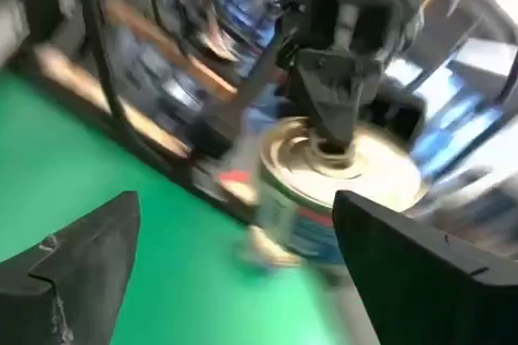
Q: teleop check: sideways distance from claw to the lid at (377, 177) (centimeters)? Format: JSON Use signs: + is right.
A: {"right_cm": 9}
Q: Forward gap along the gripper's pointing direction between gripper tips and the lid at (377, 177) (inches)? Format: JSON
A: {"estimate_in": 4}
